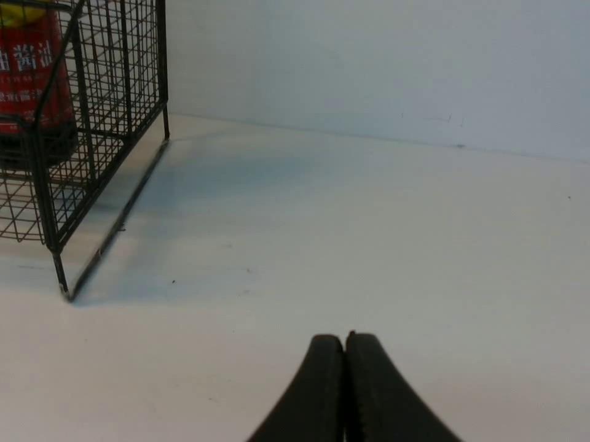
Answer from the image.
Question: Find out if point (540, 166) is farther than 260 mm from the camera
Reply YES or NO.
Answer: YES.

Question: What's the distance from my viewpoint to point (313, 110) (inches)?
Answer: 22.4 in.

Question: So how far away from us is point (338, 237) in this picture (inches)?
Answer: 16.4 in.

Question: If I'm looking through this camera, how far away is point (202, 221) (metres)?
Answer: 0.422 m.

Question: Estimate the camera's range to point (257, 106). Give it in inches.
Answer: 22.5 in.

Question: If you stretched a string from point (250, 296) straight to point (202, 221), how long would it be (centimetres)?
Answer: 9.3 cm.

